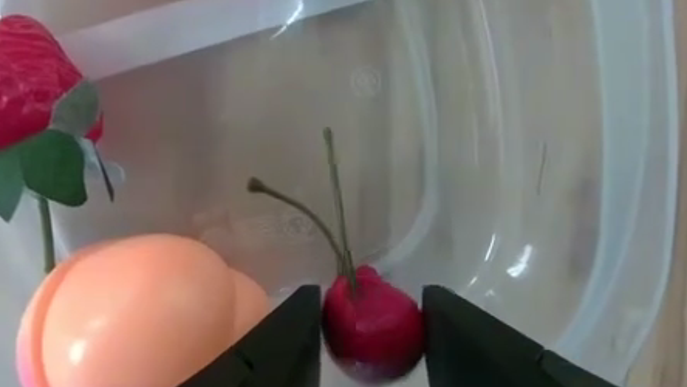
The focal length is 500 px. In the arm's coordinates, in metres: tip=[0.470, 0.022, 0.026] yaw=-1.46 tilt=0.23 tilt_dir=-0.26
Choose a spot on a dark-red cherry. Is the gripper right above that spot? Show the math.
Dark-red cherry: at (375, 347)
Where the gripper would land: (381, 311)
Offset right in the picture: about -0.003 m
Offset up in the picture: about -0.003 m
Picture right, in the arm's axes = (cos(yaw), sin(yaw)) = (cos(-1.46), sin(-1.46)) = (0.111, -0.994)
Picture up, in the arm's axes = (-sin(yaw), cos(yaw)) = (0.994, 0.111)
Move = offset right * picture right + offset up * picture up = -0.003 * (0.111, -0.994) + (-0.003) * (0.994, 0.111) = (-0.003, 0.003) m
Target = tip + move = (0.470, 0.022) + (-0.003, 0.003) = (0.467, 0.025) m
Distance to move = sqrt((-0.003)^2 + 0.003^2) = 0.004 m
Lined up (within 0.02 m)? 0.004 < 0.02, so yes
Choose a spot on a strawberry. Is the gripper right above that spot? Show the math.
Strawberry: at (6, 81)
Where the gripper would land: (381, 311)
Offset right in the picture: about -0.072 m
Offset up in the picture: about 0.048 m
Picture right, in the arm's axes = (cos(yaw), sin(yaw)) = (cos(-1.46), sin(-1.46)) = (0.111, -0.994)
Picture up, in the arm's axes = (-sin(yaw), cos(yaw)) = (0.994, 0.111)
Move = offset right * picture right + offset up * picture up = -0.072 * (0.111, -0.994) + 0.048 * (0.994, 0.111) = (0.040, 0.077) m
Target = tip + move = (0.470, 0.022) + (0.040, 0.077) = (0.510, 0.099) m
Distance to move = sqrt(0.040^2 + 0.077^2) = 0.087 m
Lined up (within 0.02 m)? 0.087 >= 0.02, so no
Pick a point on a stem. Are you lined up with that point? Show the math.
Stem: at (341, 214)
Where the gripper would land: (381, 311)
Offset right in the picture: about -0.006 m
Offset up in the picture: about 0.018 m
Picture right, in the arm's axes = (cos(yaw), sin(yaw)) = (cos(-1.46), sin(-1.46)) = (0.111, -0.994)
Picture up, in the arm's axes = (-sin(yaw), cos(yaw)) = (0.994, 0.111)
Move = offset right * picture right + offset up * picture up = -0.006 * (0.111, -0.994) + 0.018 * (0.994, 0.111) = (0.017, 0.008) m
Target = tip + move = (0.470, 0.022) + (0.017, 0.008) = (0.487, 0.030) m
Distance to move = sqrt(0.017^2 + 0.008^2) = 0.019 m
Lined up (within 0.02 m)? 0.019 < 0.02, so yes
